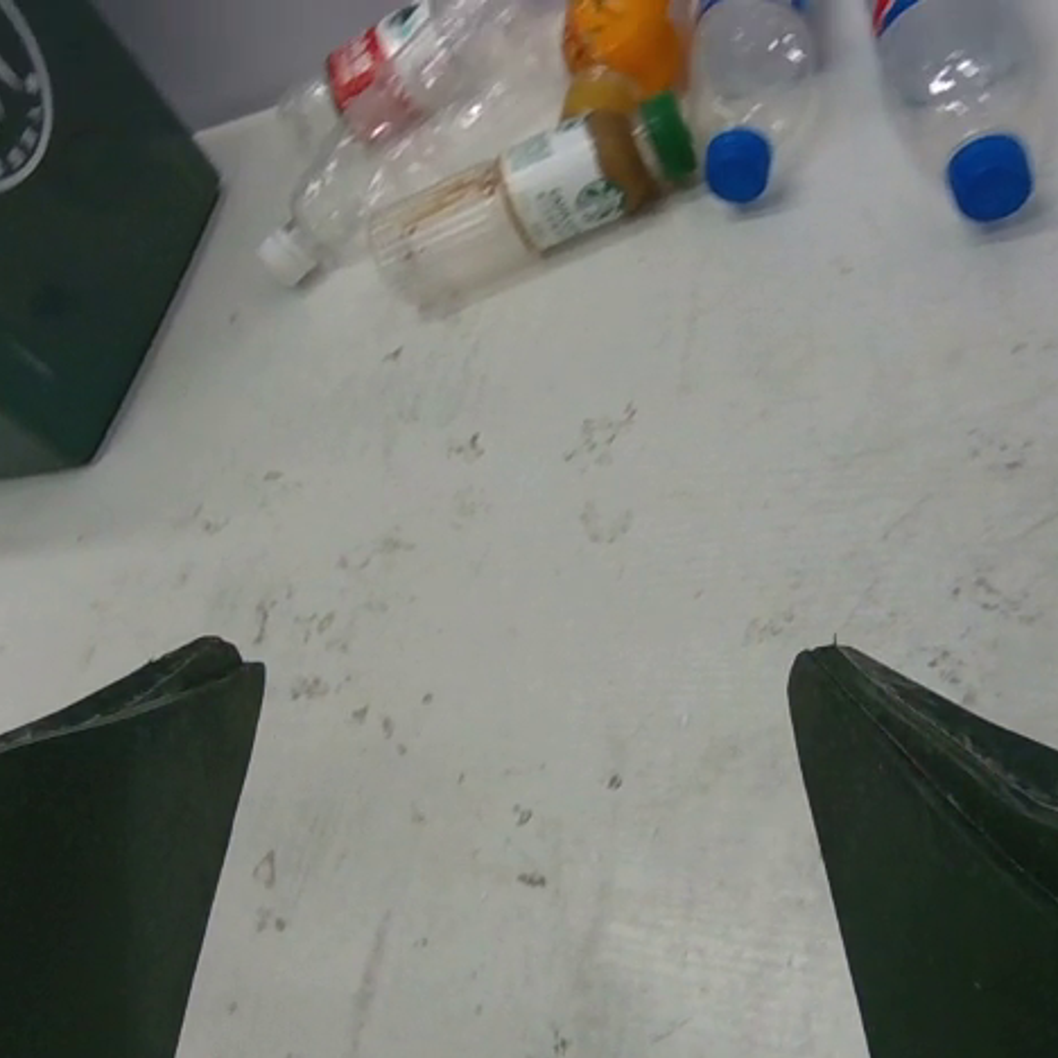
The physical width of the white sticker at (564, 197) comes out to 1.8 inches.
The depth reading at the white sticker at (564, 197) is 18.8 inches.
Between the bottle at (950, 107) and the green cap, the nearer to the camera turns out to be the bottle.
